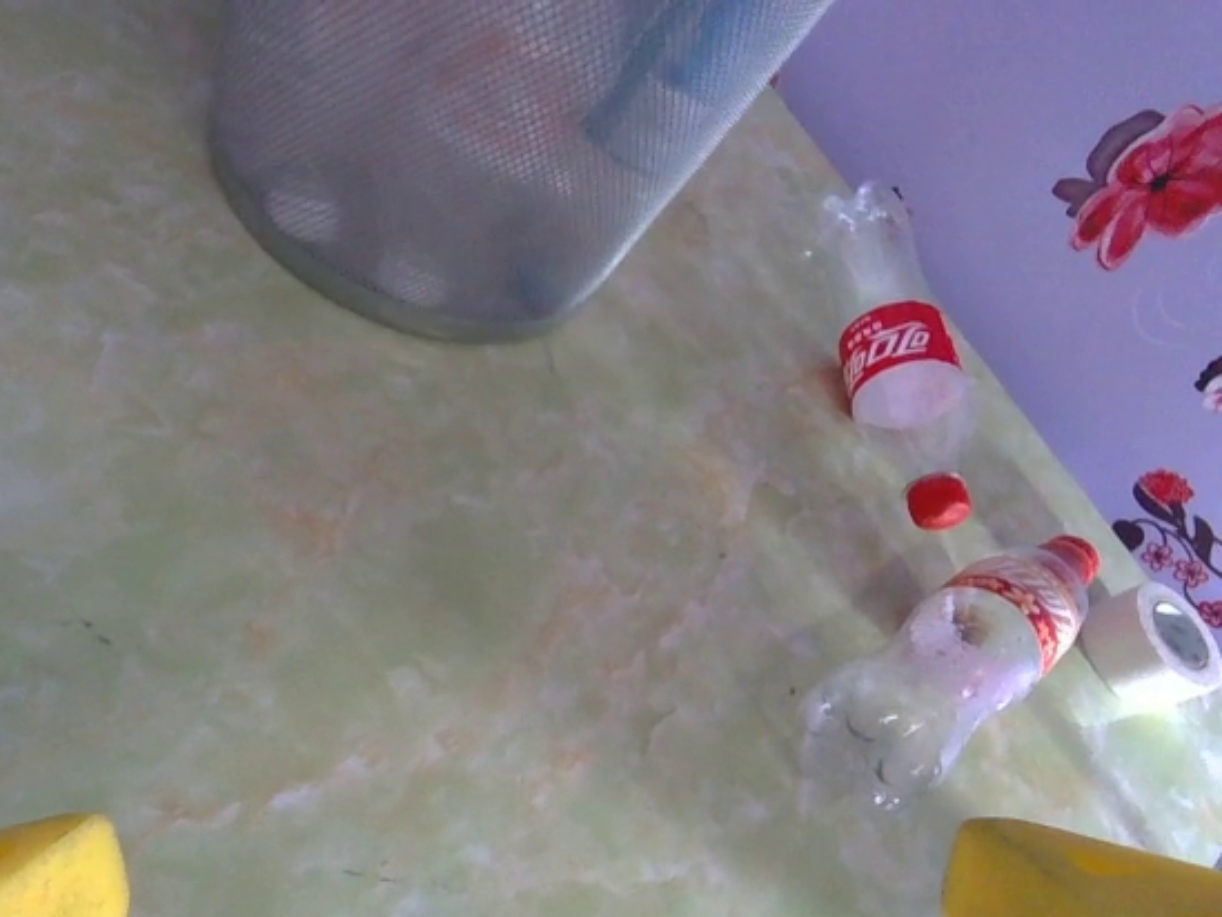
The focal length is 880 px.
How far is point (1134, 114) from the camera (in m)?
0.564
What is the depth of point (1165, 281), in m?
0.575
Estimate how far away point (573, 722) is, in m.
0.348
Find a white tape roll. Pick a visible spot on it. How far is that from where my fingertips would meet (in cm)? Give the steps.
Where the fingertips would meet: pixel (533, 807), depth ≈ 9.5 cm
White tape roll: pixel (1149, 644), depth ≈ 48.4 cm
Ahead = object depth - fingertip depth = 48.4 - 9.5 = 38.9 cm
Right of the fingertips ≈ 34.9 cm
Down from the fingertips ≈ 3.2 cm
Straight-line distance = sqrt(ahead^2 + right^2 + down^2) = sqrt(38.9^2 + 34.9^2 + 3.2^2) = 52.4 cm
